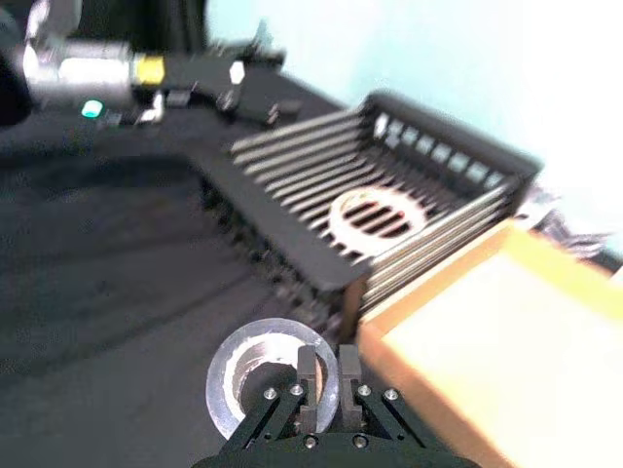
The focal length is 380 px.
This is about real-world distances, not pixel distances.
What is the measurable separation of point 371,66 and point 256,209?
1.377ft

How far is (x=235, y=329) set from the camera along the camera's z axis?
307mm

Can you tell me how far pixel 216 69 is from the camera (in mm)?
365

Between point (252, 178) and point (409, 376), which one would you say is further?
point (252, 178)

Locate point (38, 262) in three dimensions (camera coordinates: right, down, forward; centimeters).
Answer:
(-25.4, 2.1, 35.0)

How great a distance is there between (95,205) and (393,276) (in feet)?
1.093

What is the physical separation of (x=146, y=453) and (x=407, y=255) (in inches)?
8.55

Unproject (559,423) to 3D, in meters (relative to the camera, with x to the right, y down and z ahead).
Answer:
(0.168, 0.126, 0.260)

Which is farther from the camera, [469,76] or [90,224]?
[469,76]

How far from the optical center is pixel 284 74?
0.772 metres

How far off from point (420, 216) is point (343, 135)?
14.9cm

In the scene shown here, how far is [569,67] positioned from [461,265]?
9.37 inches

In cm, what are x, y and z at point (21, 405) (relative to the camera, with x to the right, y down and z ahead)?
(-19.5, 11.0, 25.3)

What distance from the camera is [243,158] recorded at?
1.277 ft

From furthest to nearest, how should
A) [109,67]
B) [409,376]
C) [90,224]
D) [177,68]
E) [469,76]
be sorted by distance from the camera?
[469,76] → [90,224] → [177,68] → [109,67] → [409,376]

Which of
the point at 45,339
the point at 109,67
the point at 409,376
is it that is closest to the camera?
the point at 409,376

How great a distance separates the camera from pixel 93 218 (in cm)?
40.1

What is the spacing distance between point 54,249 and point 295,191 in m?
0.247

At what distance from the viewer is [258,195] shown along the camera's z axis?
0.296 m

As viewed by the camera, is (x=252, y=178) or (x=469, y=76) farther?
(x=469, y=76)

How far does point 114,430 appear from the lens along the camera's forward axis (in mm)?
244

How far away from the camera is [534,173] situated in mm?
343

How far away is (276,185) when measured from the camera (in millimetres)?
435
